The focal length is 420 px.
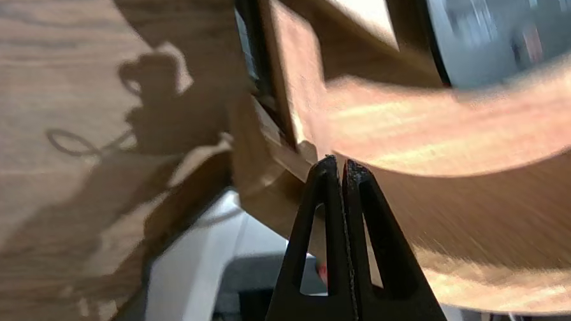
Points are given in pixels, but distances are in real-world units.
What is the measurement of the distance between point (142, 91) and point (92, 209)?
0.735 ft

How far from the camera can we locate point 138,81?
0.668 meters

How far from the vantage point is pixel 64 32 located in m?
0.631

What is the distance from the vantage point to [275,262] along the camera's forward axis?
53.1cm

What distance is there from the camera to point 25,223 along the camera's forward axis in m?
0.712

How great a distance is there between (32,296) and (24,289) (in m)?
0.019

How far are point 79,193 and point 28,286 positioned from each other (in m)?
0.208

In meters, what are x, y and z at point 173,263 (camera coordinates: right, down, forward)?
(-0.138, 0.128, 0.512)

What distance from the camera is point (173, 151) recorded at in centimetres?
71.0

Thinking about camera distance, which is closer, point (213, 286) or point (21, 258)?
point (213, 286)

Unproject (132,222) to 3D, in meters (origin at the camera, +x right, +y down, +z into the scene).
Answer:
(-0.268, 0.109, 0.736)

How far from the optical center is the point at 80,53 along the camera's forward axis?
0.644 meters

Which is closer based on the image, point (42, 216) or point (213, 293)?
point (213, 293)

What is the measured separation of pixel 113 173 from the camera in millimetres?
707

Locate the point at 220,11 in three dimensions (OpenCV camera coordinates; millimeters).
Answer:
(-99, -229, 656)

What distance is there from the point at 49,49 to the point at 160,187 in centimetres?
26.4

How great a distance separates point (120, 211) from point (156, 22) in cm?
31.9

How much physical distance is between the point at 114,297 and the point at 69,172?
0.250 meters

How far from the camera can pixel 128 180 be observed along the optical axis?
2.342 feet

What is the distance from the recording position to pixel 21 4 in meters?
0.611
